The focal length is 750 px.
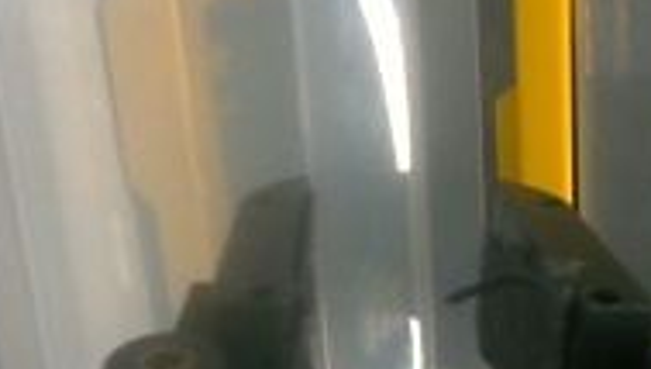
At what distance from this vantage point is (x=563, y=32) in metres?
0.166

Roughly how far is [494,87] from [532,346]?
0.101 meters

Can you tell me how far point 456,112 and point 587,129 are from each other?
32 mm

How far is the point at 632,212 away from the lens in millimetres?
175

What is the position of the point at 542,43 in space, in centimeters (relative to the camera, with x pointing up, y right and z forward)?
(3.1, 4.8, 16.7)

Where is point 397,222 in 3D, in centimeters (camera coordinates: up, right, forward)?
(-0.5, 0.9, 9.1)

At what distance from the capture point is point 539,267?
0.084 metres

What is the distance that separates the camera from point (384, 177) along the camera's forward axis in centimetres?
9.1

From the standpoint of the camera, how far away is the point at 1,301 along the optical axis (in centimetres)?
17.5

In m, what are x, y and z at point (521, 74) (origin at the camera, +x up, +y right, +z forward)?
(0.025, 0.044, 0.170)

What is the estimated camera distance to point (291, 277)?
80 millimetres

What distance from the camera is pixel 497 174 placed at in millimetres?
179

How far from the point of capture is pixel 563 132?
17.0cm

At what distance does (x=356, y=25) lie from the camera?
8.7 cm
